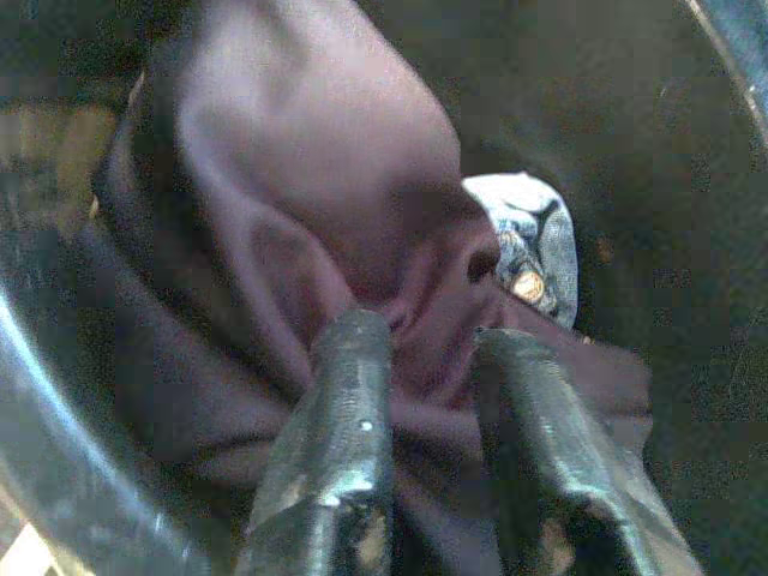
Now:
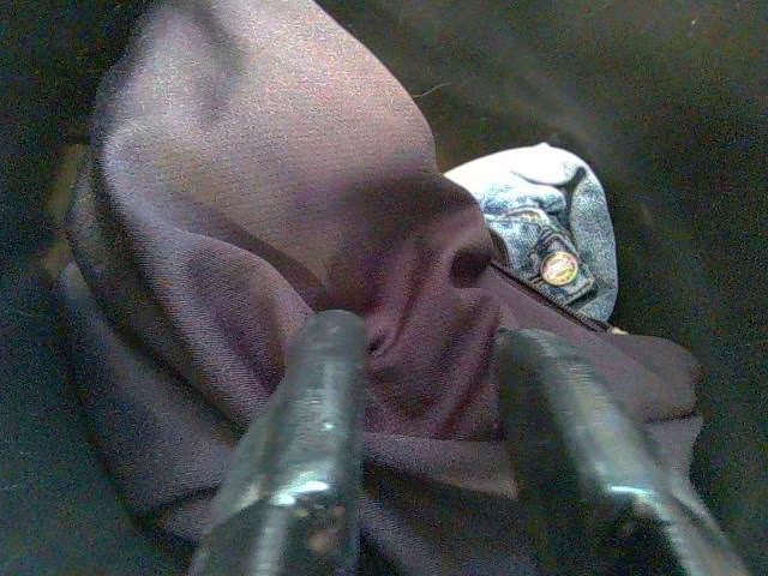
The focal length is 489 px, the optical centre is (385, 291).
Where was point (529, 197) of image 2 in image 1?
[509, 220]
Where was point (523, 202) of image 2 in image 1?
[504, 223]
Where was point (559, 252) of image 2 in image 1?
[528, 273]
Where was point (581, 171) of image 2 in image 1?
[554, 202]
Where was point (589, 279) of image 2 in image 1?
[553, 299]
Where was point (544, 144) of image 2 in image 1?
[524, 174]
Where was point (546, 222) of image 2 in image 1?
[520, 245]
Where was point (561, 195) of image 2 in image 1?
[534, 222]
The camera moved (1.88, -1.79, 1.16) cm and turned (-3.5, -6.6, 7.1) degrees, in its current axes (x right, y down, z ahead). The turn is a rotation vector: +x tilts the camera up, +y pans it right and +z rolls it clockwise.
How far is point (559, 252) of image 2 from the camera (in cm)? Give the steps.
In image 1: (528, 273)
Lens distortion: small
With the camera's turn undone = (528, 273) rotated by (3.5, 6.6, -7.1) degrees = (587, 220)
Shift in y = 220 - 252 = -32 px
Pixels from centre = 220 - 291 = -71 px
Depth = (focal length × move down - pixels from centre × move ahead) / shift = (489 × (-1.79) - (-71) × 1.16) / (-32) = (-875.31 - (-82.36)) / (-32) = -792.95 / (-32) = 24.8 cm
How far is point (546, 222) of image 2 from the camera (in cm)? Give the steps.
In image 1: (520, 245)
Lens distortion: small
With the camera's turn undone = (520, 245) rotated by (3.5, 6.6, -7.1) degrees = (575, 191)
Shift in y = 191 - 222 = -31 px
Pixels from centre = 191 - 291 = -100 px
Depth = (focal length × move down - pixels from centre × move ahead) / shift = (489 × (-1.79) - (-100) × 1.16) / (-31) = (-875.31 - (-116)) / (-31) = -759.31 / (-31) = 24.5 cm
